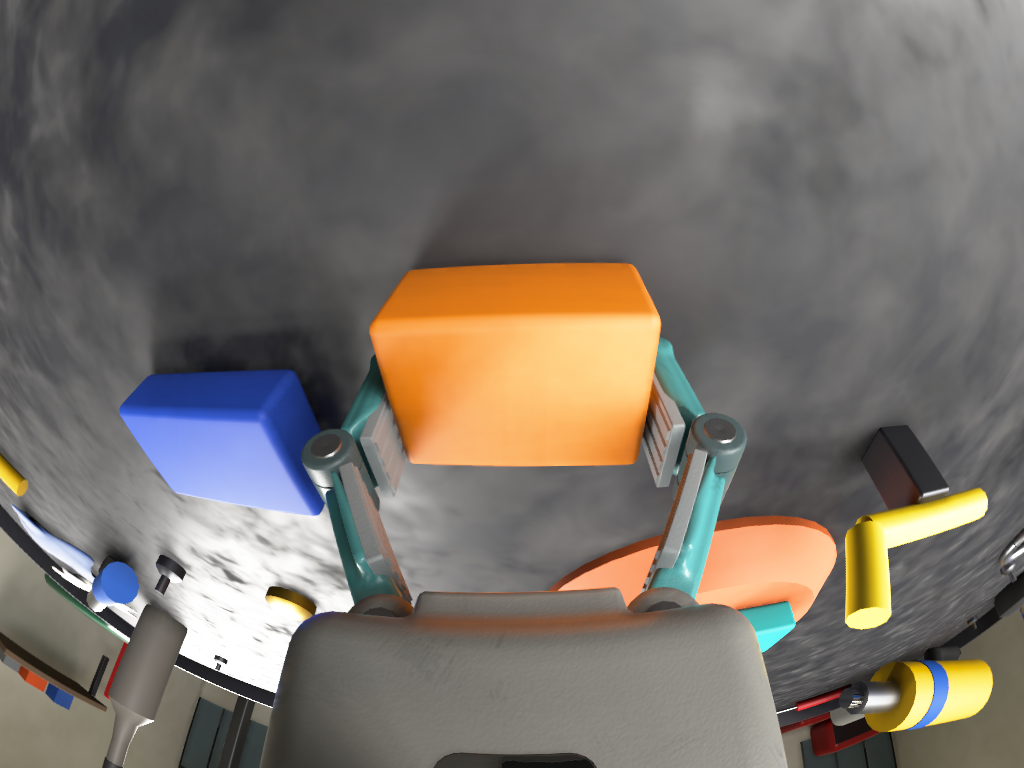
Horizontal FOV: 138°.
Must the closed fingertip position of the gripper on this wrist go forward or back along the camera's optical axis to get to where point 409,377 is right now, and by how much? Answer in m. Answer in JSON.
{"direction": "back", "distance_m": 0.031}

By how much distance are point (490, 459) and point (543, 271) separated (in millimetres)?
55

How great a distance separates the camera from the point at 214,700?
280.8cm

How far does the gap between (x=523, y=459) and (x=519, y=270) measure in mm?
53

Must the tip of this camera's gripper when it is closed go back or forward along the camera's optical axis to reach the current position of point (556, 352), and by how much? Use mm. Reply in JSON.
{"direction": "back", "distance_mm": 38}

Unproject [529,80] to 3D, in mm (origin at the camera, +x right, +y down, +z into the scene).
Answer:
(4, -78, 90)

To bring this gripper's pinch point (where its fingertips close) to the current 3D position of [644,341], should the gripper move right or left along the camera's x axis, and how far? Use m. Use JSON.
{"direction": "right", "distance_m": 0.027}

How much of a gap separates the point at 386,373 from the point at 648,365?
65mm

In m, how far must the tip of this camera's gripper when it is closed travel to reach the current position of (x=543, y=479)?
0.060

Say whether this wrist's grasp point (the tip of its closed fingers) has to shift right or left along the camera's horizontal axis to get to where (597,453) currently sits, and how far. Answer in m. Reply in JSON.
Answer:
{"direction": "right", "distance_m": 0.021}

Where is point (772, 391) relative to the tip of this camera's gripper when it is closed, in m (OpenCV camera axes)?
(0.098, 0.002, 0.007)

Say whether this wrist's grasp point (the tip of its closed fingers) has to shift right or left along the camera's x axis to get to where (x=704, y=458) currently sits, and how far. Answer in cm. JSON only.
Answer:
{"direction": "right", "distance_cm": 4.1}

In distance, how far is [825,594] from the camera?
0.877ft

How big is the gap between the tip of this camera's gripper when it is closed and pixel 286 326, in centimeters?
8.9

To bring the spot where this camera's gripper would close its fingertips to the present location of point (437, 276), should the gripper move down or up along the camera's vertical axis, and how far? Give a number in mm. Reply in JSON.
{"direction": "up", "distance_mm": 31}

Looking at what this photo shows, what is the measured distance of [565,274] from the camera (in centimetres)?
11.2

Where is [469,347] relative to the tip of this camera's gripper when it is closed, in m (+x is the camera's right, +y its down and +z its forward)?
(-0.013, -0.009, -0.038)

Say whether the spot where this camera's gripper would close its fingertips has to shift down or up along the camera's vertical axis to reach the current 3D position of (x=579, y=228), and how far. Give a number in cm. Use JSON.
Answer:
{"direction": "up", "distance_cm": 4.5}

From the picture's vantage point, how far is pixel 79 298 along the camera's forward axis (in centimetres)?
13.4

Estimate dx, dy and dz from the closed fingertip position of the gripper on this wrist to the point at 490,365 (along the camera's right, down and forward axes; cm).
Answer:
(-0.8, -0.5, -3.5)
